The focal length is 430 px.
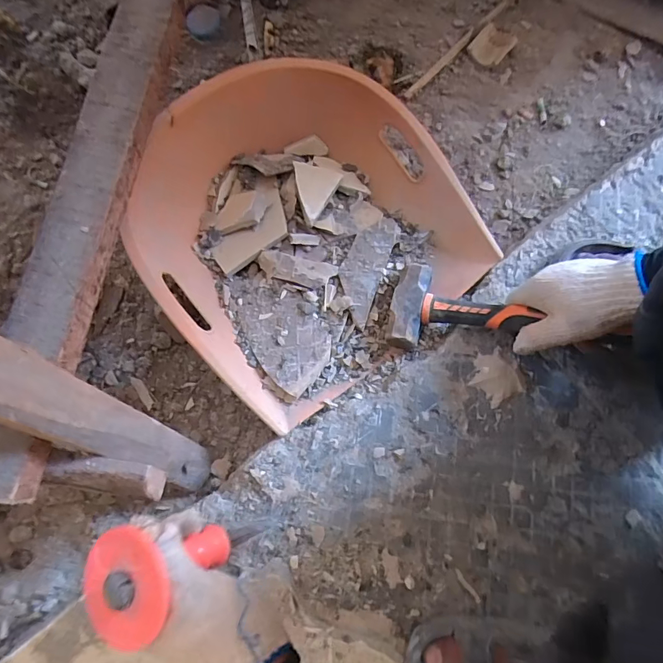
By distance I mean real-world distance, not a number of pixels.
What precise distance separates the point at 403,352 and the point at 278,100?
0.400 meters

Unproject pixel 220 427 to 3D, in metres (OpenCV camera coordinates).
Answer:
(-0.151, 0.132, 0.591)

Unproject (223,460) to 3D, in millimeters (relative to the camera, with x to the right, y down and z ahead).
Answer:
(-142, 169, 567)

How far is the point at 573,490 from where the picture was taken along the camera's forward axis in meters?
0.489

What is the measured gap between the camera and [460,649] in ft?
1.366

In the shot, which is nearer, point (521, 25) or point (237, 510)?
point (237, 510)

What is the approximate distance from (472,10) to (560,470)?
844 millimetres

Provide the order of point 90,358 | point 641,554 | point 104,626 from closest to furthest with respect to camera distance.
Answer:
point 104,626 < point 641,554 < point 90,358

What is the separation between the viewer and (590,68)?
744 millimetres

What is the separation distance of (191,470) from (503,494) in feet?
1.210

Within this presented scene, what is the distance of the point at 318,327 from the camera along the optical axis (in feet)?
1.812

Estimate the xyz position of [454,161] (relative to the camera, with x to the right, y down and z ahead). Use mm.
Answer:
(197, -273, 692)

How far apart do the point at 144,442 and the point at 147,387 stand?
190 millimetres

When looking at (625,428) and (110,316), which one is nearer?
(625,428)

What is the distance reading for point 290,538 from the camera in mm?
472

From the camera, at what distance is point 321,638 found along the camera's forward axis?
0.441m

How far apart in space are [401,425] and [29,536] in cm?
49.9

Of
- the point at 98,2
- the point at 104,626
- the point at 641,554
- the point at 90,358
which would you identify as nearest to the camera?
the point at 104,626

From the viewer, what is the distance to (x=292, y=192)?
0.619 meters

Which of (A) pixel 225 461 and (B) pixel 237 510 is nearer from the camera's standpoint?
(B) pixel 237 510

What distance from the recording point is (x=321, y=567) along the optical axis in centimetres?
46.7

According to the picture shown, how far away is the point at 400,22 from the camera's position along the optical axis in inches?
31.58

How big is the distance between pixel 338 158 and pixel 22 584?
708 mm
